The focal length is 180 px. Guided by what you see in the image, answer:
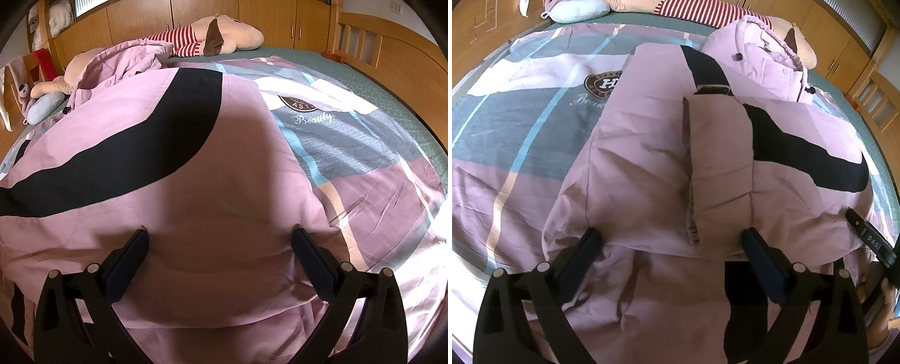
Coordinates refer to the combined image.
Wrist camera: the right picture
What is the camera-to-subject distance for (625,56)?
0.954ft

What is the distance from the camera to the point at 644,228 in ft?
0.365

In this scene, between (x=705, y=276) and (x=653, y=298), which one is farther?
(x=705, y=276)

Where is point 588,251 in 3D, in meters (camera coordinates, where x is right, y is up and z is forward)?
(-0.048, -0.039, 0.089)

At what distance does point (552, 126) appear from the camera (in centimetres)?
18.3

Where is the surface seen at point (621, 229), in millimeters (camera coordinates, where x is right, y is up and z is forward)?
(-34, -30, 109)

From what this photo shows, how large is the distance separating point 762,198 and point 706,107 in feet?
0.244

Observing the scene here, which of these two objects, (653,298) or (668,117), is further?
(668,117)

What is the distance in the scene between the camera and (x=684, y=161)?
0.128 m

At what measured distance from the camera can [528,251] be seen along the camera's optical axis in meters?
0.116

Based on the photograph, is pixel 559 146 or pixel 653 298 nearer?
pixel 653 298

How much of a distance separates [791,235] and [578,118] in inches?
10.03

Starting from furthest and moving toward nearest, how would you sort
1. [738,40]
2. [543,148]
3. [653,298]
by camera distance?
[738,40] → [543,148] → [653,298]

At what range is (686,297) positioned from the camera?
0.106 m

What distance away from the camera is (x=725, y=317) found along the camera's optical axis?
103 mm

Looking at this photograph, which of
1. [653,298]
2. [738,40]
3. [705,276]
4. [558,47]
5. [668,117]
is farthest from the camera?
[558,47]

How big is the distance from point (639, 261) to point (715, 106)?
11.9cm

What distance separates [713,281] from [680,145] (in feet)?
0.341

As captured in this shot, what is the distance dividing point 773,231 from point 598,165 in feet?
0.440

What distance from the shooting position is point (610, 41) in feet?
1.071

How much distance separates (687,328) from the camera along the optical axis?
0.092 metres

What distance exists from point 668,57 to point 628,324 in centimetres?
24.7

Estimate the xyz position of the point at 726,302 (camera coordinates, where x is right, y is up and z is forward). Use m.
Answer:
(0.038, -0.089, 0.111)
